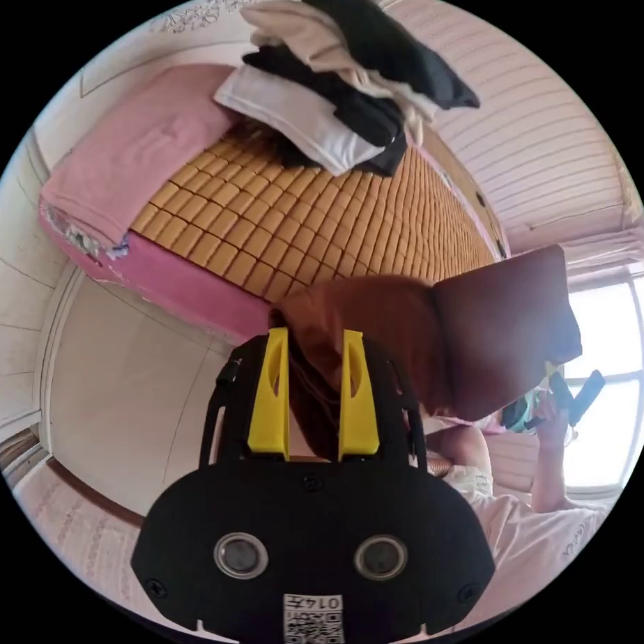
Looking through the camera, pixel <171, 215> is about 190 mm away.
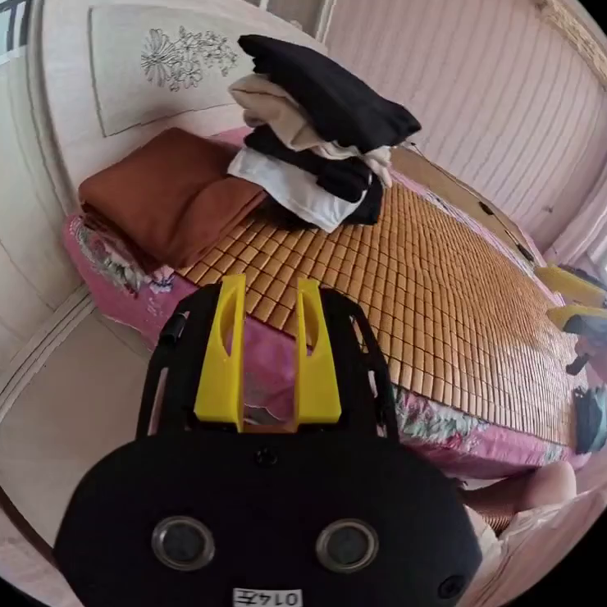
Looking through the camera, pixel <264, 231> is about 473 mm away.
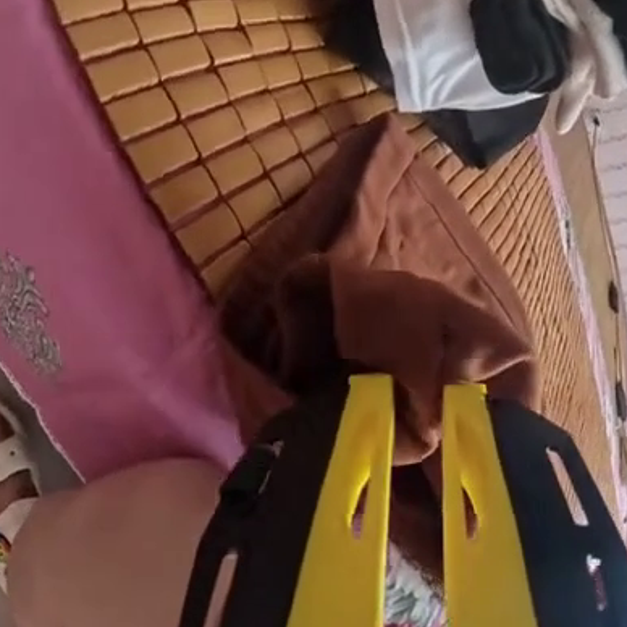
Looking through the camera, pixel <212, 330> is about 274 mm away.
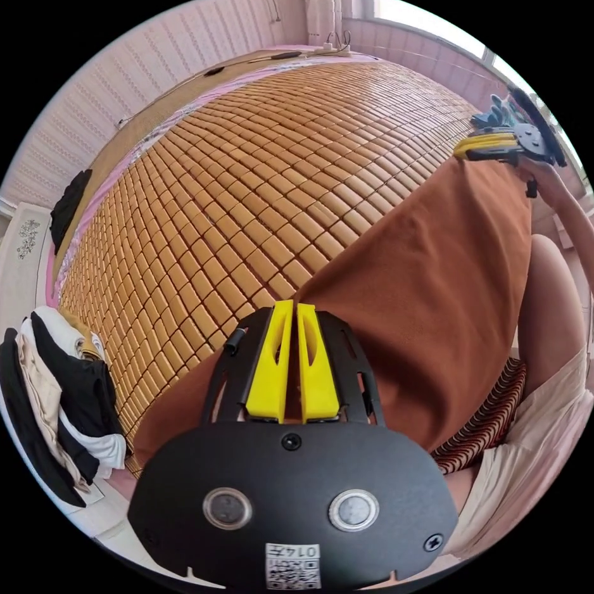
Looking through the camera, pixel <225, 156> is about 267 mm away.
